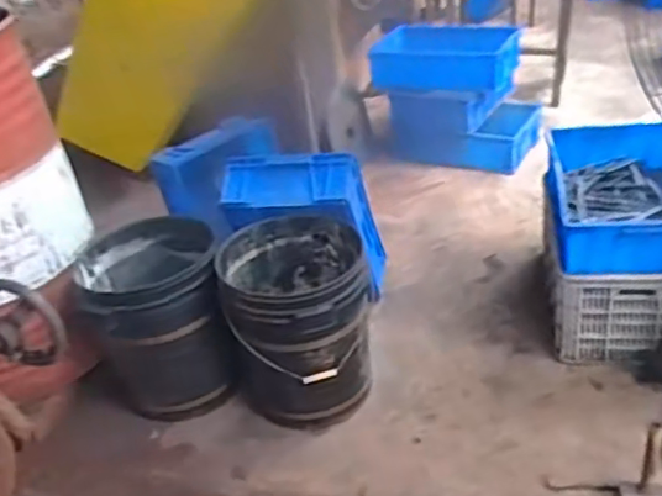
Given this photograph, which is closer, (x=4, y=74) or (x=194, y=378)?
(x=4, y=74)

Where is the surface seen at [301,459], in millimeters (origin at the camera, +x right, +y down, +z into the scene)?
(-68, 502, 1689)

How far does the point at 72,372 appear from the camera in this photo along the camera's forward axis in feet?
6.458

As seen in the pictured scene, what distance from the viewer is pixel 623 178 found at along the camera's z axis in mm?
2036

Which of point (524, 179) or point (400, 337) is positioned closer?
point (400, 337)

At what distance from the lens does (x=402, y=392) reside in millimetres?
1860

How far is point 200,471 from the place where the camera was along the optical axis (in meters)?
1.922

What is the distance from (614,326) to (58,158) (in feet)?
4.954

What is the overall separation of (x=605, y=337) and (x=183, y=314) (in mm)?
1081

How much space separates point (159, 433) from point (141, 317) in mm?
335

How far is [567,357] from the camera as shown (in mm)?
1894

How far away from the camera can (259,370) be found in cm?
180.0

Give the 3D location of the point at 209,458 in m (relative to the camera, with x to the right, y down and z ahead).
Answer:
(-0.328, 0.569, 1.932)

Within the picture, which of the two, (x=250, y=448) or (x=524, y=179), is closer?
(x=250, y=448)

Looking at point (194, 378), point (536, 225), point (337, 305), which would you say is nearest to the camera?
point (337, 305)

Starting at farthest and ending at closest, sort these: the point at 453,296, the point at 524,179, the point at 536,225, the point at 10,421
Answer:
the point at 524,179 → the point at 536,225 → the point at 453,296 → the point at 10,421

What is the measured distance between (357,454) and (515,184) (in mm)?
1456

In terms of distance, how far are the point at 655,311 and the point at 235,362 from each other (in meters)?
1.063

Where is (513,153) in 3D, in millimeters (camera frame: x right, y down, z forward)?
(737, -382, 2867)

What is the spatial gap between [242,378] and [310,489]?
358mm

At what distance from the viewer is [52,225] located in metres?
1.820

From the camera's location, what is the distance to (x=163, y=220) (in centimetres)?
201.1

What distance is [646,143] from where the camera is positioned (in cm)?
208.6
